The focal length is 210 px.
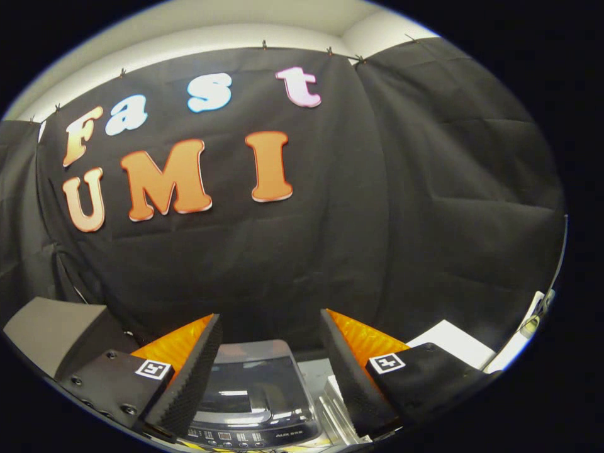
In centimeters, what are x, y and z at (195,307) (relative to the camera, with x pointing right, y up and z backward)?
(-48.8, -43.8, -80.3)

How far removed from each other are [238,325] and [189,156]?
915mm

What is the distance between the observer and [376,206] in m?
0.888

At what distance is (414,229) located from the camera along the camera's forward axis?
0.827 metres

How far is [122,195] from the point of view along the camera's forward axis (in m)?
0.605

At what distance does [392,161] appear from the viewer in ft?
2.645

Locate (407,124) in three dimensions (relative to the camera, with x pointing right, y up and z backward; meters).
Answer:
(0.477, 0.498, -0.700)

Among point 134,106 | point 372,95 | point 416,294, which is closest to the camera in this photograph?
point 134,106

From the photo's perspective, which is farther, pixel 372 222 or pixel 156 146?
pixel 372 222

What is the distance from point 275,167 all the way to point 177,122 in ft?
1.514

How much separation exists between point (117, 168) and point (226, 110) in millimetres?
535

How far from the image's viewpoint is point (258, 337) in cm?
92.7

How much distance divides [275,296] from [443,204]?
35.06 inches

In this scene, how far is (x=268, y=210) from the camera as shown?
78.9cm

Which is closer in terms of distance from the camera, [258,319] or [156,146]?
[156,146]

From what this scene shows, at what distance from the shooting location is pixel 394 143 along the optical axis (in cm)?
77.7

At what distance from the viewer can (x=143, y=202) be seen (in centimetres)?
64.3
